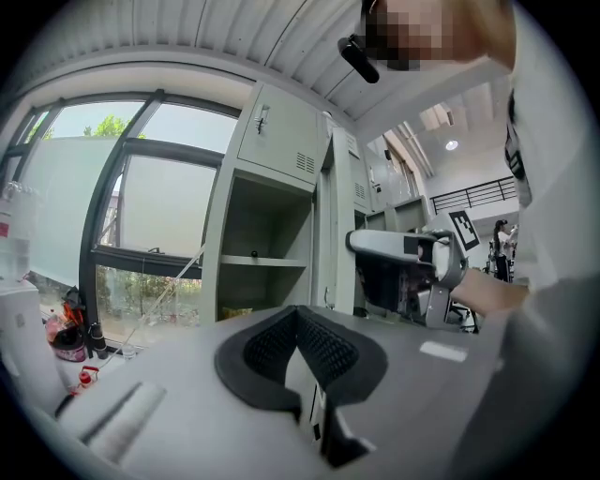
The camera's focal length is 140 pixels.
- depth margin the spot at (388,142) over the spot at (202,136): 264.7 centimeters
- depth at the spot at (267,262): 36.3 centimeters
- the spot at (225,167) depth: 29.7 centimeters
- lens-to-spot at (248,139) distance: 33.6 centimeters
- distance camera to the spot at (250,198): 49.7 centimeters
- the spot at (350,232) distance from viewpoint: 15.8 centimeters
